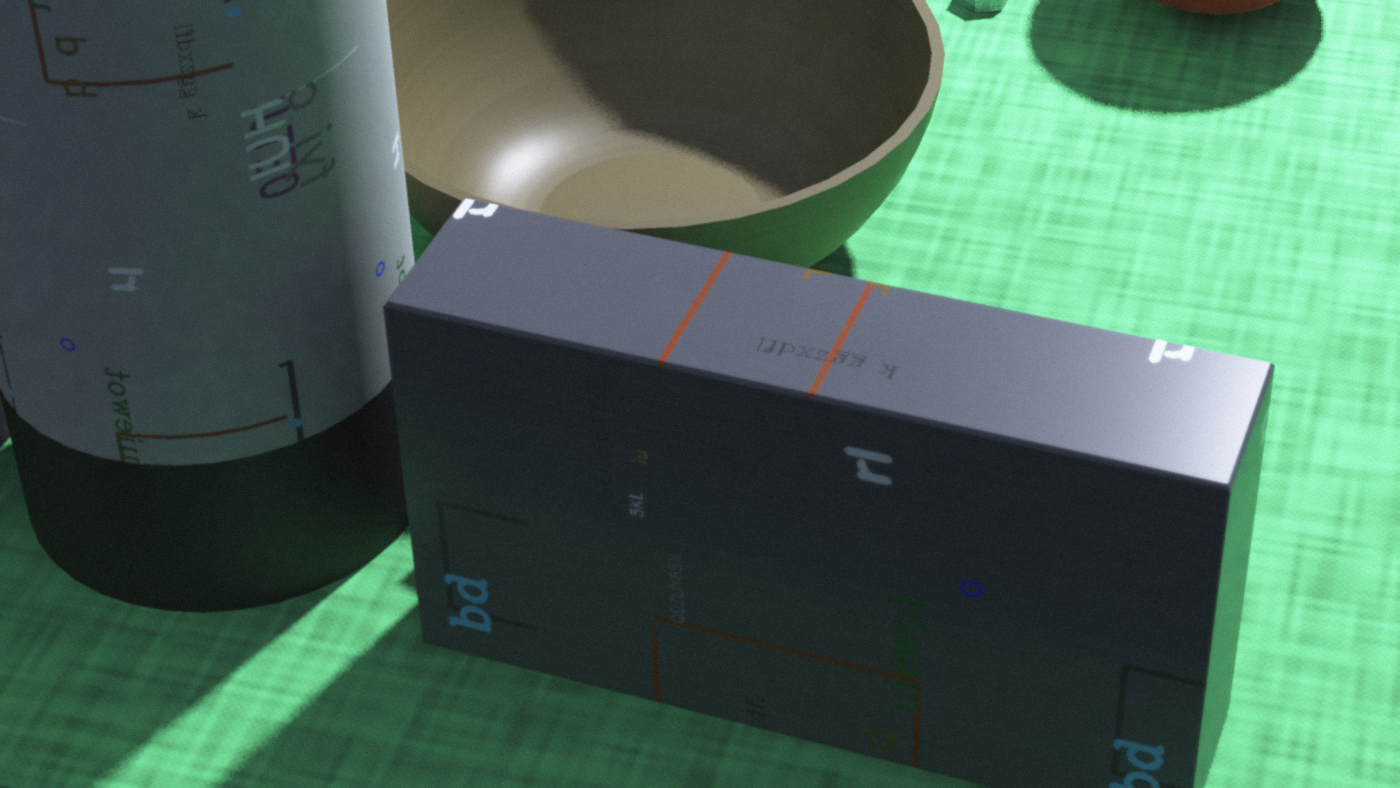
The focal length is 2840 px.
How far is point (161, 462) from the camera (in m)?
0.557
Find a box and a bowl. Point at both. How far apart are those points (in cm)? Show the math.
Box: at (826, 502), depth ≈ 50.9 cm
Bowl: at (667, 113), depth ≈ 70.8 cm
Offset in the image plane ≈ 9.5 cm
Depth offset = 70.8 − 50.9 = 19.9 cm
Total distance = √(offset in the image plane² + depth offset²) = √(9.5² + 19.9²) = 22.1 cm
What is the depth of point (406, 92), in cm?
67.6
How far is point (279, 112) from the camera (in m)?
0.517
